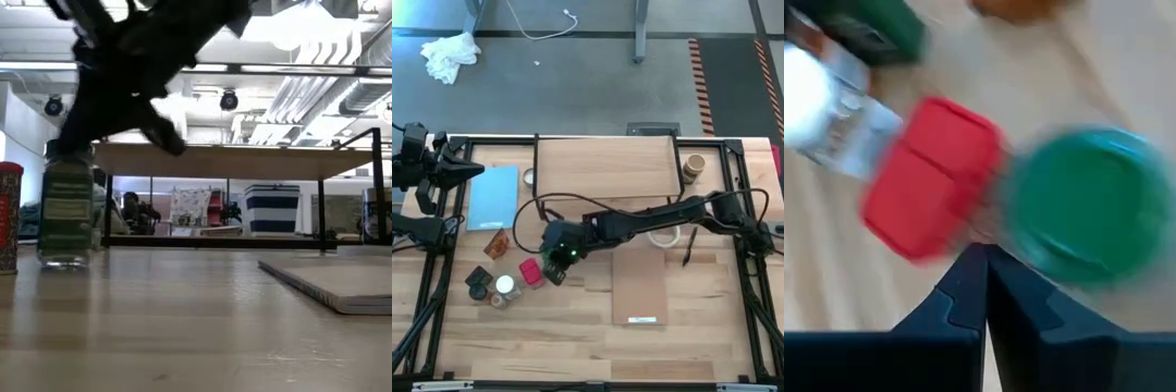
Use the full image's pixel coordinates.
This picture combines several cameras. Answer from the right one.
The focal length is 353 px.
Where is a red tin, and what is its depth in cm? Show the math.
Pixel: (929, 179)
Endpoints: (891, 249), (974, 113)
Size in pixels = √((974 − 891)² + (249 − 113)²) = 159 px
Actual size ≈ 6.2 cm
Depth = focal length × actual size ÷ size in pixels = 353 × 6.2 ÷ 159 = 13.8 cm
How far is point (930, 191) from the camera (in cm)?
13.8
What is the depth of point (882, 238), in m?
0.143
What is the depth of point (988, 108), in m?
0.230
